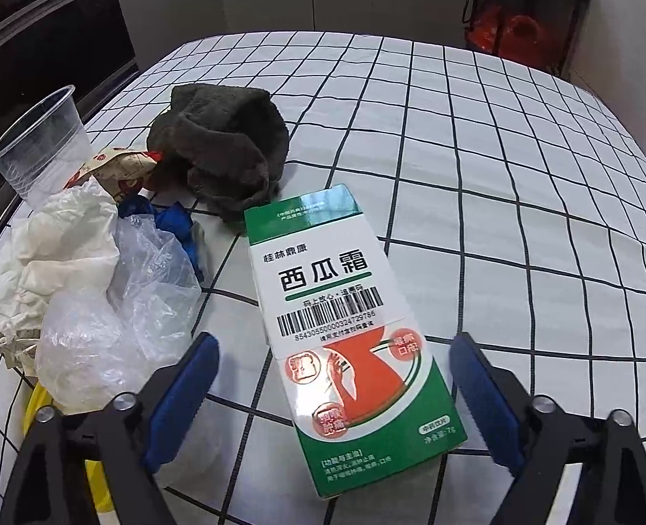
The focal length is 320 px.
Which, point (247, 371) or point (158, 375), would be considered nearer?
point (158, 375)

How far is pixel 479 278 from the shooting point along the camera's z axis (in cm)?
14.0

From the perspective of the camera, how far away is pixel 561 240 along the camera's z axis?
0.149 meters

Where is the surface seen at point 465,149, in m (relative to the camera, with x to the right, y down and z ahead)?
(0.100, -0.080, 0.196)

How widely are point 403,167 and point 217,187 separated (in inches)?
4.38

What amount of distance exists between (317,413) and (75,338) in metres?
0.095

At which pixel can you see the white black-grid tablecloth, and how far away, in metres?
(511, 177), 0.180 metres

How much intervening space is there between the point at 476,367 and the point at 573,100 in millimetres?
389

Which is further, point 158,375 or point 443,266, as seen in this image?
point 443,266

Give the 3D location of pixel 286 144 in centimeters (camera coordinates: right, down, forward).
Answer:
(-2.1, -6.7, 16.9)

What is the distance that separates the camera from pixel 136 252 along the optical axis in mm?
113

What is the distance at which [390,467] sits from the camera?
7.8 centimetres

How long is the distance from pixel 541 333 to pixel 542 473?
9.8 centimetres

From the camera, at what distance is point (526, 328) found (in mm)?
124

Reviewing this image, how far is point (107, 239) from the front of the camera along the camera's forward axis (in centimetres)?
11.0

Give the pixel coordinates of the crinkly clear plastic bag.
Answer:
(128, 310)

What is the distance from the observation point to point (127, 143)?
234 millimetres

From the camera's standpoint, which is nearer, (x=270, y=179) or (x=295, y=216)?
(x=295, y=216)

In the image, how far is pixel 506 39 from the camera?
48.4 centimetres
